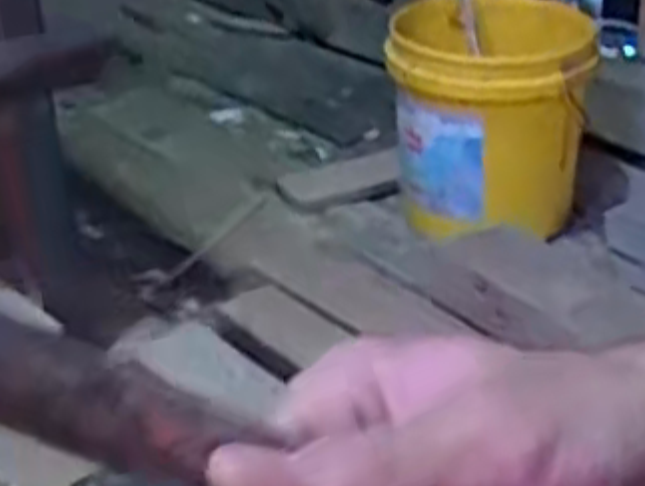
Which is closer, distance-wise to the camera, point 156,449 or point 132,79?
point 156,449

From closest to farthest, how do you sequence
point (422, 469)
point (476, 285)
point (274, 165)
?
point (422, 469), point (476, 285), point (274, 165)

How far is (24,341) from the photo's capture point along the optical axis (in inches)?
9.57

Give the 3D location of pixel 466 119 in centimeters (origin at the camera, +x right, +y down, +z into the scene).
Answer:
(17.3, -14.9, 148.0)

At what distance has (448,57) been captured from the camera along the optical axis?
1488 mm

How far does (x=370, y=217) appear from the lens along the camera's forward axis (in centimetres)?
162.5

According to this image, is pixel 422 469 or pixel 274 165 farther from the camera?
pixel 274 165

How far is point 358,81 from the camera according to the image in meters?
2.03

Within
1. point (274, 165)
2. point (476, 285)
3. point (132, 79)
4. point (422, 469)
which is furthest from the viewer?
point (132, 79)

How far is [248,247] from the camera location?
5.173ft

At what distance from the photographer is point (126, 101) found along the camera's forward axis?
2081 millimetres

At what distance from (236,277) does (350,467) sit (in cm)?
129.1

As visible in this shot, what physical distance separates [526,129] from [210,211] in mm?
429

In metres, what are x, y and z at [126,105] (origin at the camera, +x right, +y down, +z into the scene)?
(-0.324, -0.229, 2.080)

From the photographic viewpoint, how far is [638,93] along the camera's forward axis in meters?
1.68

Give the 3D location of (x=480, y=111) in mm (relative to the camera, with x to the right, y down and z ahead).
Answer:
(190, -159, 1481)

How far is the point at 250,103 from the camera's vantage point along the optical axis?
6.740 ft

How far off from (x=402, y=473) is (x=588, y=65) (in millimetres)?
1281

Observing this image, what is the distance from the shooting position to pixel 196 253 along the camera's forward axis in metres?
1.57

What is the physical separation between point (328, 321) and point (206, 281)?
0.865 feet

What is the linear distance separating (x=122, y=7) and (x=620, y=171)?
136.2 centimetres

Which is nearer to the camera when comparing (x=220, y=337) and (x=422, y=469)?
(x=422, y=469)

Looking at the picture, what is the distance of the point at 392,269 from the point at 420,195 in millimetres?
113
